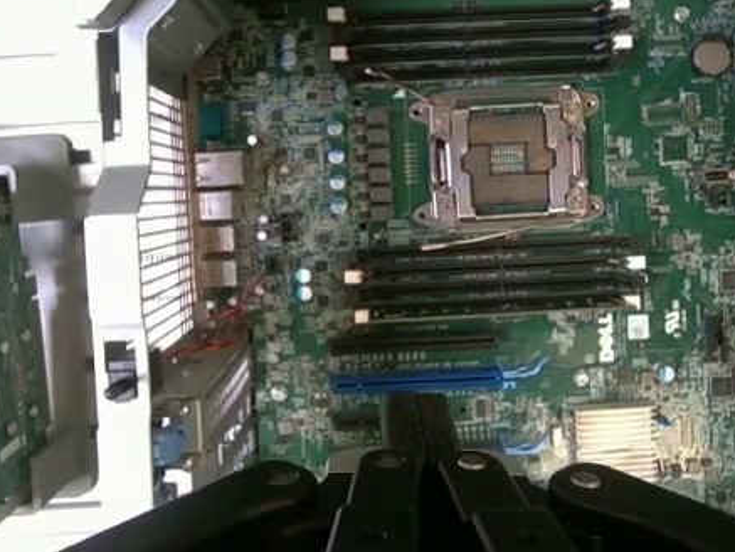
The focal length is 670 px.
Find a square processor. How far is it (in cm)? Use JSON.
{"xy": [508, 155], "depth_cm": 35.4}
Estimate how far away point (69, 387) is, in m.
0.375
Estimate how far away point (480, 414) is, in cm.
36.0
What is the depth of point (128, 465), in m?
0.208
